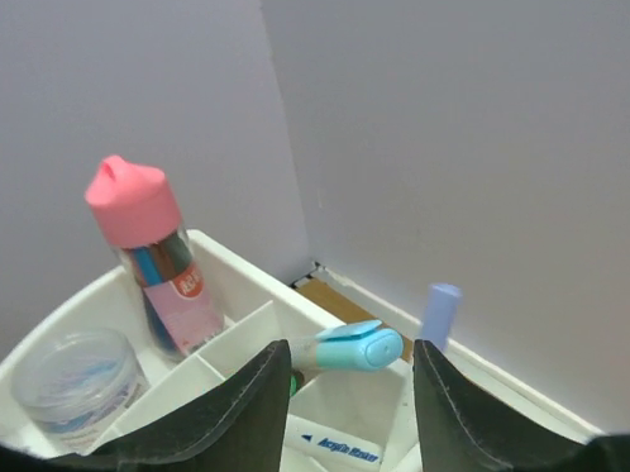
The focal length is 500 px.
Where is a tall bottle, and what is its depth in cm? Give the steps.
Location: (129, 196)
Edges: (125, 266), (186, 236)
Span in the image = sqrt((186 - 125)^2 + (266 - 236)^2) = 68 px
True span: about 3.7 cm
Depth = focal length * true span / span in the image = 500 * 3.7 / 68 = 27.2 cm
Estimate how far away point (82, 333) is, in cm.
28.3
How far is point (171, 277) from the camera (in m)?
0.286
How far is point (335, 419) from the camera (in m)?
0.243
